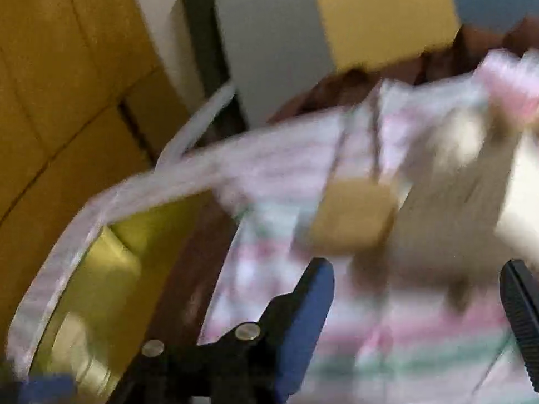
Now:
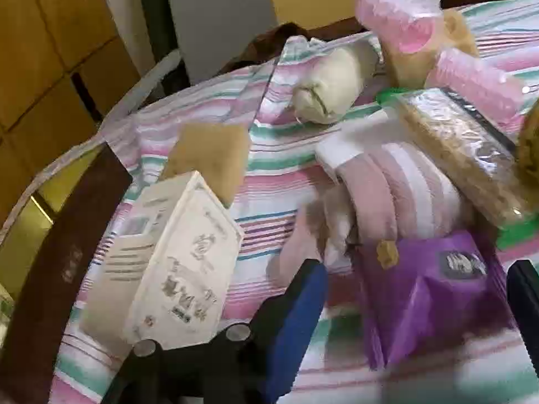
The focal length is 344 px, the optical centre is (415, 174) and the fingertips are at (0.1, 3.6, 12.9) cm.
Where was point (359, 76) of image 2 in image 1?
[477, 138]
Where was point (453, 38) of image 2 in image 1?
out of view
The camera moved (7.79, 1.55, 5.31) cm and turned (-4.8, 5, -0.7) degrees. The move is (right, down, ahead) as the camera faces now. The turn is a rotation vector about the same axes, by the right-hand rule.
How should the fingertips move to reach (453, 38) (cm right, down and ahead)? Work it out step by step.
Same point in image 1: out of view, so can't triangulate
Depth by eye ≈ 25.3 cm
Right of the camera ≈ 3.0 cm
Down from the camera ≈ -10.7 cm
From the fingertips = (right, down, depth) - fingertips = (3.0, -10.7, 25.3) - (0.1, 3.6, 12.9) = (2.9, -14.3, 12.4) cm
Would closing now pinch that exact spot? no
